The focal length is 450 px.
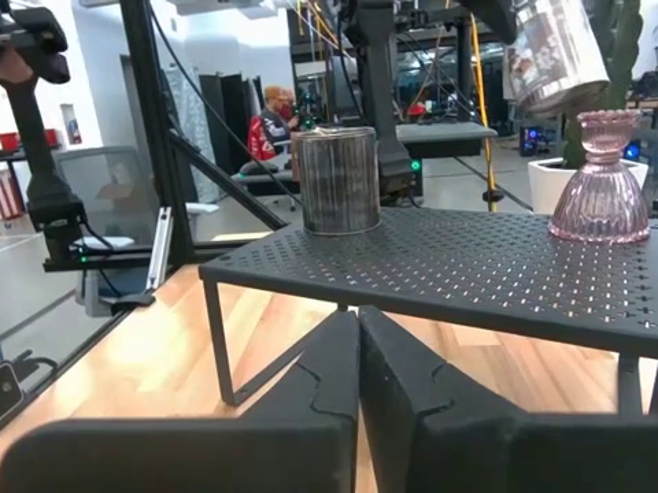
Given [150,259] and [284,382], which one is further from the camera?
[150,259]

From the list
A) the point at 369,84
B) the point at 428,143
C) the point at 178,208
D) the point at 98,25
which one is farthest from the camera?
the point at 98,25

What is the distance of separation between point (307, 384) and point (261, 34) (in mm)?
4878

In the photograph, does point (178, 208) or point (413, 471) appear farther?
point (178, 208)

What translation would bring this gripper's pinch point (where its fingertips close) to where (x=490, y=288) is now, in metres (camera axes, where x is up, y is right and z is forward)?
(-0.006, 0.090, 0.163)

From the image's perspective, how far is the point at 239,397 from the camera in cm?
40.8

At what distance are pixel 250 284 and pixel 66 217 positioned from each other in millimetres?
641

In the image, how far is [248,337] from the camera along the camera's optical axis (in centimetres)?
52.4

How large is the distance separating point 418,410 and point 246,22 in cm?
495.4

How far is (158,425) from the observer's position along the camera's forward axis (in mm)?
34

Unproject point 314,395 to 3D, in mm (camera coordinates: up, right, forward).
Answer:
(-21, -2, 63)

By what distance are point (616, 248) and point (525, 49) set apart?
22.1 cm

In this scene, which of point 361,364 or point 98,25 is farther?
point 98,25

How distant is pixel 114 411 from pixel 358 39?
1.965ft

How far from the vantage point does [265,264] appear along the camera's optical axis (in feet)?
1.14

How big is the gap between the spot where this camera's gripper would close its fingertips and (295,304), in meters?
0.50

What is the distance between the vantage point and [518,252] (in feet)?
1.08

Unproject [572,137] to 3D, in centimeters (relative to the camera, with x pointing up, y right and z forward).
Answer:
(15.0, 33.4, 62.0)

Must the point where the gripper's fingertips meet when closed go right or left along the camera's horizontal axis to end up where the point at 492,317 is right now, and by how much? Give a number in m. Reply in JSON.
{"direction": "right", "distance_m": 0.081}

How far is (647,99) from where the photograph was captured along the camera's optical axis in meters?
4.13

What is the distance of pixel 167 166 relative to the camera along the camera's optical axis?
0.75 metres

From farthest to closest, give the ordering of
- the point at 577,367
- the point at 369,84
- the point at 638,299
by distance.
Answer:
the point at 369,84
the point at 577,367
the point at 638,299

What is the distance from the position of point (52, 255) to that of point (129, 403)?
0.55 m

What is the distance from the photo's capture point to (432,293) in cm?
27.3

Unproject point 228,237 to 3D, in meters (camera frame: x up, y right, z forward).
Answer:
(0.018, -0.204, 0.895)

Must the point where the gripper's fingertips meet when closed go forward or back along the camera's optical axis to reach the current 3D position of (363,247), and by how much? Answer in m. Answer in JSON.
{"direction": "forward", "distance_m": 0.261}

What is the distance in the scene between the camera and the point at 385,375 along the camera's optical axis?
0.248ft
